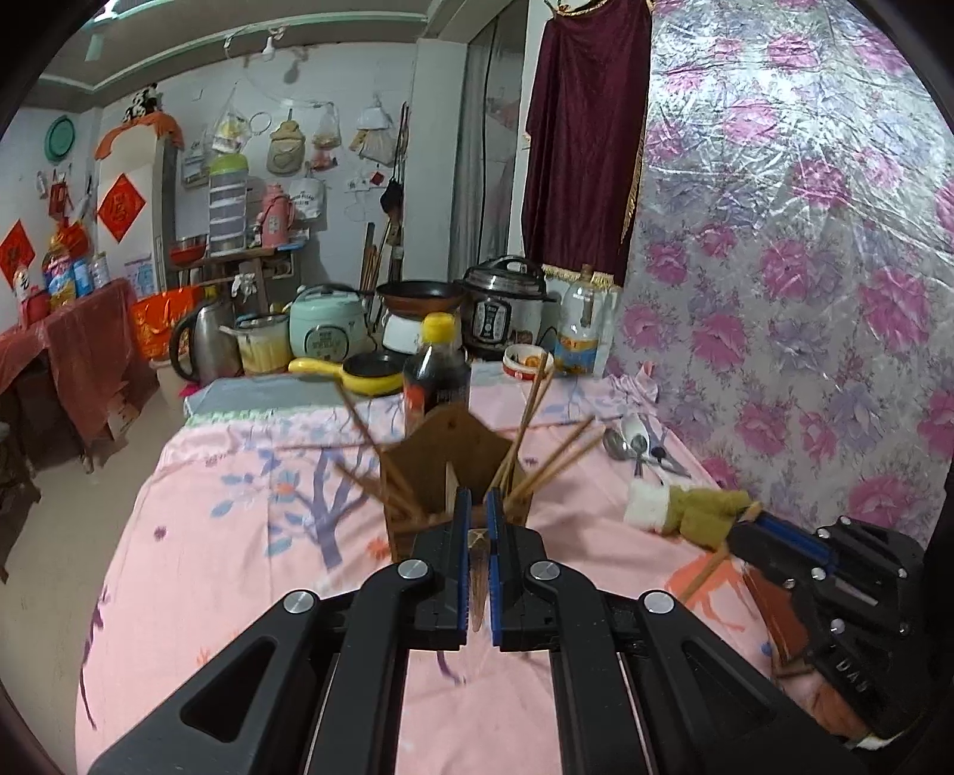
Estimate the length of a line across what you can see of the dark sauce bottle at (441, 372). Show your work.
Actual size: about 7.2 cm
Edge pixels: (403, 374), (470, 371)
Size in pixels = sqrt((470 - 403)^2 + (374 - 371)^2) = 67 px
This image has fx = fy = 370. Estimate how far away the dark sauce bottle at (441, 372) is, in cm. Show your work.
Distance = focal length * actual size / size in pixels = 370 * 7.2 / 67 = 39.8 cm
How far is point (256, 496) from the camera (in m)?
0.46
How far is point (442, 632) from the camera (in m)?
0.07
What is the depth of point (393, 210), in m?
2.07
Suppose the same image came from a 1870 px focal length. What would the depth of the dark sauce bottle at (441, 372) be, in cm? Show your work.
Distance = focal length * actual size / size in pixels = 1870 * 7.2 / 67 = 201.0 cm
